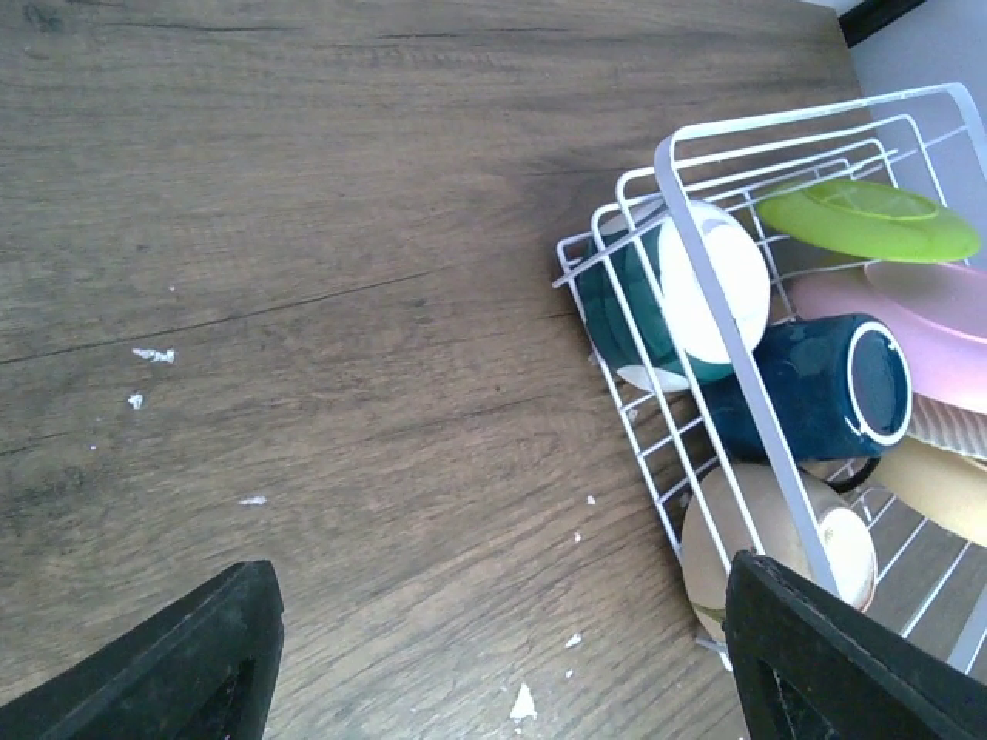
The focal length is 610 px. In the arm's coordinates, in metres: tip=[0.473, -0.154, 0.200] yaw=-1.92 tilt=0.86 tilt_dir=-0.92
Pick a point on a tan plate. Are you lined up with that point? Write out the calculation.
Tan plate: pixel (944, 484)
Going straight down, the gripper lands at: (264, 559)
Gap right in the picture: about 0.388 m
Gap up in the picture: about 0.037 m
Picture right, in the arm's axes = (cos(yaw), sin(yaw)) = (cos(-1.92), sin(-1.92)) = (-0.342, -0.940)
Picture up, in the arm's axes = (-sin(yaw), cos(yaw)) = (0.940, -0.342)
Move = gap right * picture right + gap up * picture up = 0.388 * (-0.342, -0.940) + 0.037 * (0.940, -0.342) = (-0.098, -0.377) m
Target = tip + move = (0.473, -0.154) + (-0.098, -0.377) = (0.375, -0.531) m
Length of the move = sqrt((-0.098)^2 + (-0.377)^2) = 0.390 m
Lined up (within 0.02 m)? 0.390 >= 0.02, so no
